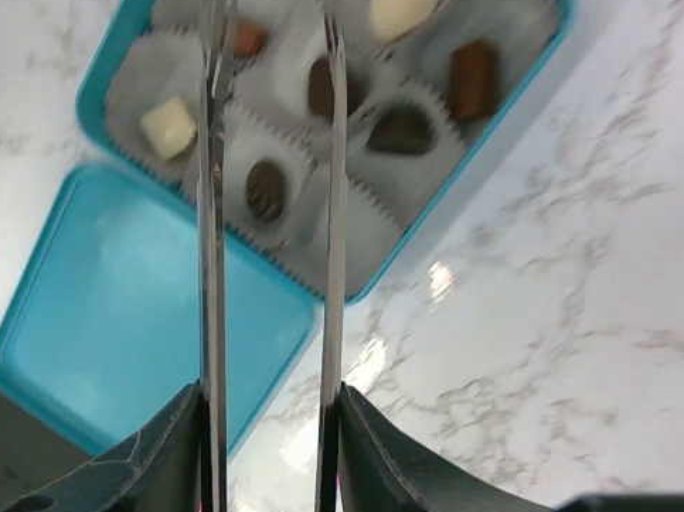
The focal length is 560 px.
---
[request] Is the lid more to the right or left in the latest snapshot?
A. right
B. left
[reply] B
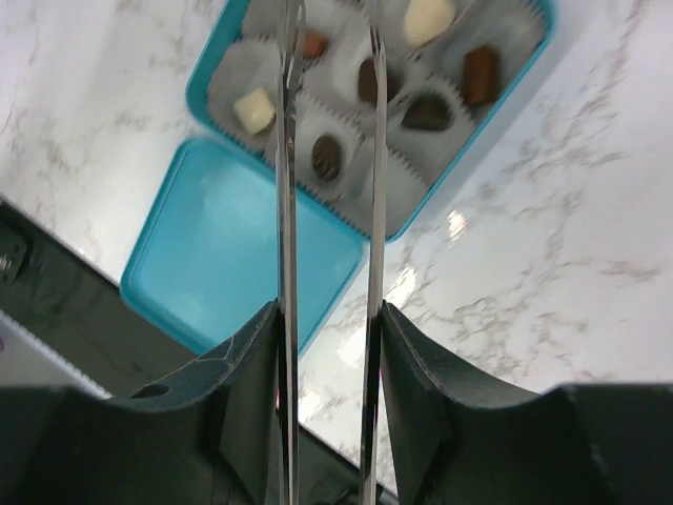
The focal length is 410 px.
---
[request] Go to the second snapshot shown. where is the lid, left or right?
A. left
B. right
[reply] A
